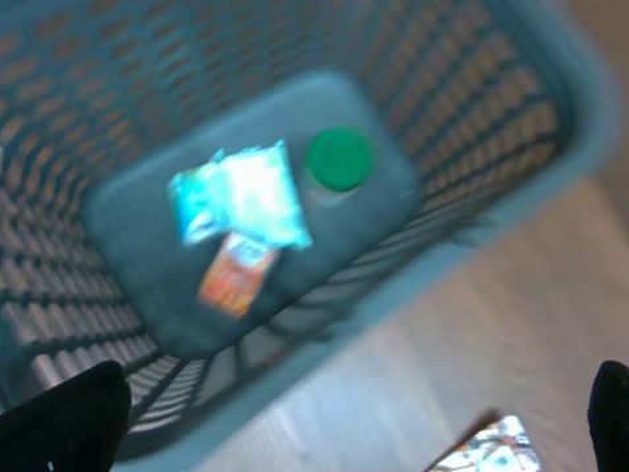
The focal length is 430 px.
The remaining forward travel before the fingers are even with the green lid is 35.8 cm.
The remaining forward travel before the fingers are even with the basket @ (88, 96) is 30.0 cm.
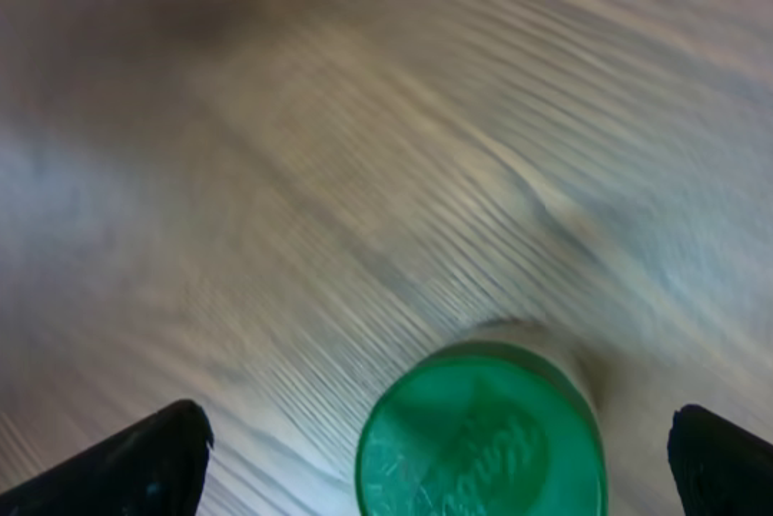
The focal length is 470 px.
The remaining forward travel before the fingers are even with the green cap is 1.2 cm.
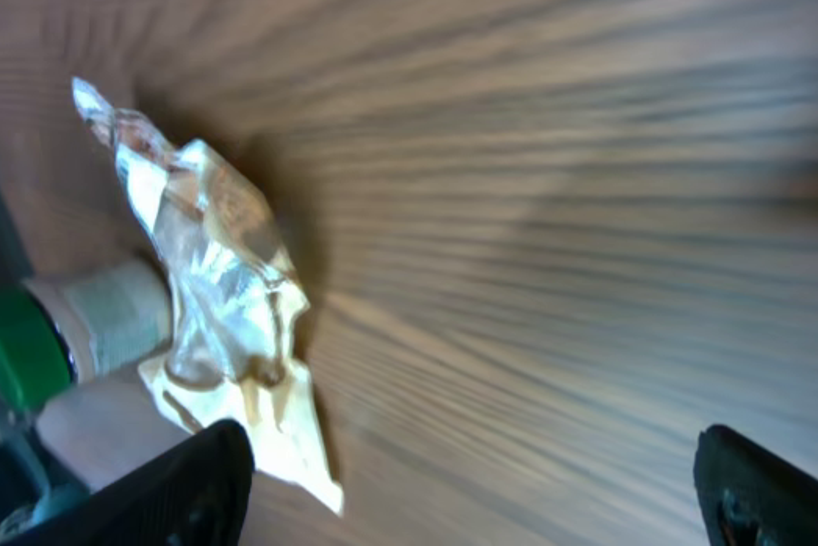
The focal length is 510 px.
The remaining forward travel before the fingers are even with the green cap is 14.1 cm.
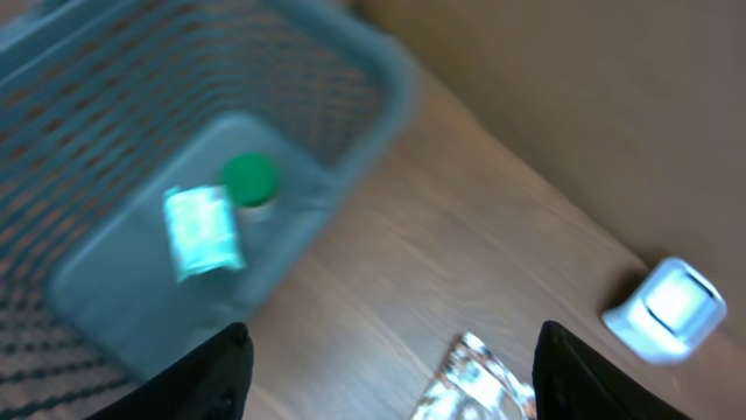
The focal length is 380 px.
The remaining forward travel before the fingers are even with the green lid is 36.6 cm.
